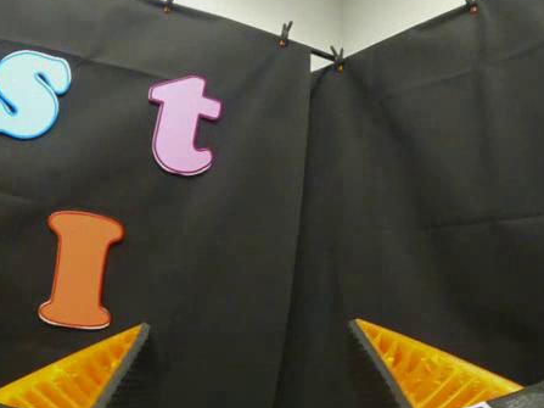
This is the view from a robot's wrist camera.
camera to the surface at <20, 76> distance pls
[inches] A rough figure will do. Return JSON.
Answer:
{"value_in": 29}
Distance of the surface at <327, 4> from the lens? [inches] A rough figure will do. Return JSON.
Answer:
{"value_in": 93}
the depth at the surface at <79, 45>? [inches] A rough figure will do. Return JSON.
Answer:
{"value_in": 33}
Compute the depth of the surface at <195, 130> in camera coordinates. [inches] A rough figure will do. Return JSON.
Answer:
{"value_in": 38}
